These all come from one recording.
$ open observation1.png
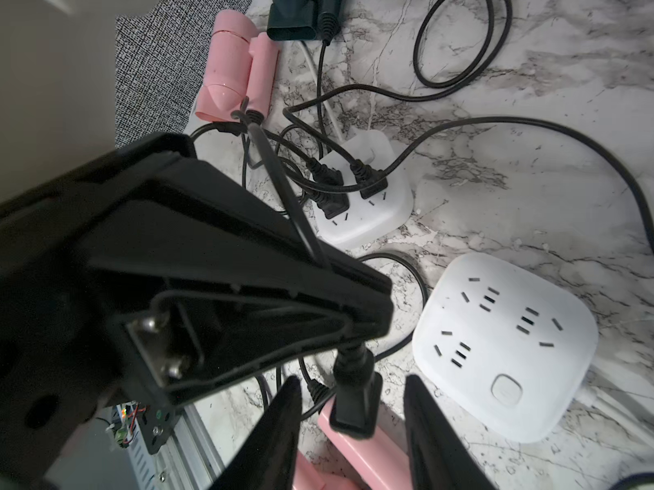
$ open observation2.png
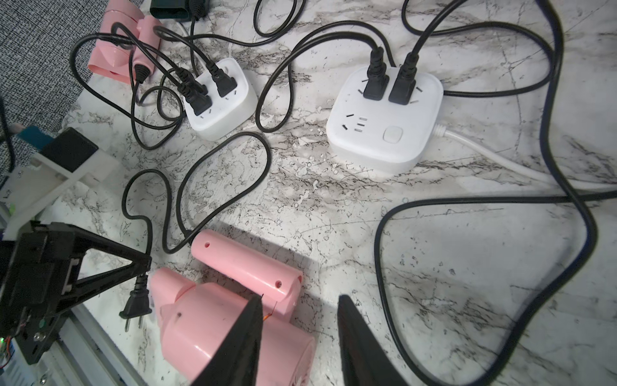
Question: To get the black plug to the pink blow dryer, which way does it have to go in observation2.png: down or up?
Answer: Down.

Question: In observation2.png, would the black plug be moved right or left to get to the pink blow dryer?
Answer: Left.

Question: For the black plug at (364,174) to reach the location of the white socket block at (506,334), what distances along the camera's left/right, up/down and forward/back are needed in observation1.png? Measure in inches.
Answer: 3.7 inches to the right, then 4.4 inches down, then 1.9 inches back.

